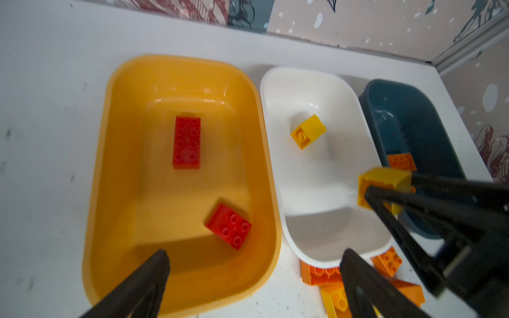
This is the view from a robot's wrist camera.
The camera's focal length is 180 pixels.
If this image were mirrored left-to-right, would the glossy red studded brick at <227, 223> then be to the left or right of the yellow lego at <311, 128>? right
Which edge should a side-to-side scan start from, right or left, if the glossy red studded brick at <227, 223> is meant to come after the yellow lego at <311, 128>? right
